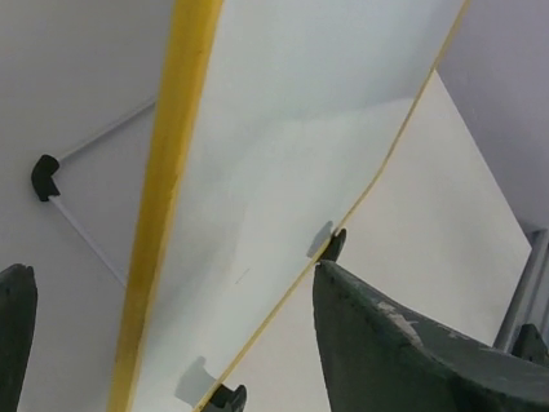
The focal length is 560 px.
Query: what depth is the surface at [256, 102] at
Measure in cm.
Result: 12.0 cm.
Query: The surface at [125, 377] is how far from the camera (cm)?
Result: 14.3 cm.
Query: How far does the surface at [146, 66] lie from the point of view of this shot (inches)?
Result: 14.4 in.
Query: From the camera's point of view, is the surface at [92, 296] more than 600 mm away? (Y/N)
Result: N.
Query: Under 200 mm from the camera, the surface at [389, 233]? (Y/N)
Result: N.
